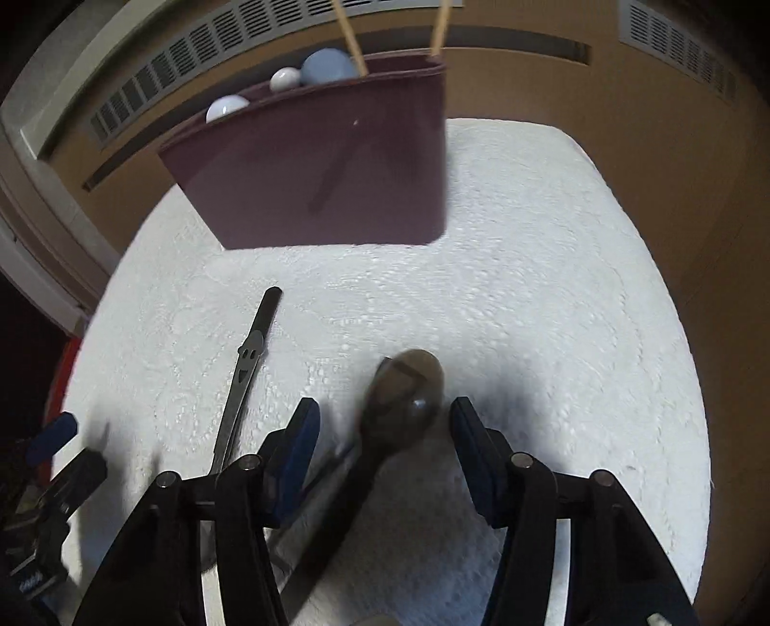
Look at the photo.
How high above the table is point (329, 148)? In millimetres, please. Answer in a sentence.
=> Its height is 69 millimetres.
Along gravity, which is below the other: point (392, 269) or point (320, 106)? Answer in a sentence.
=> It's point (392, 269).
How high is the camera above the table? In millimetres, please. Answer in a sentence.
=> It's 129 millimetres up.
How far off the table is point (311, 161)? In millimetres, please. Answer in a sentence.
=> It's 64 millimetres up.
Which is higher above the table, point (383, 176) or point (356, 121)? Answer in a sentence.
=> Point (356, 121) is higher.
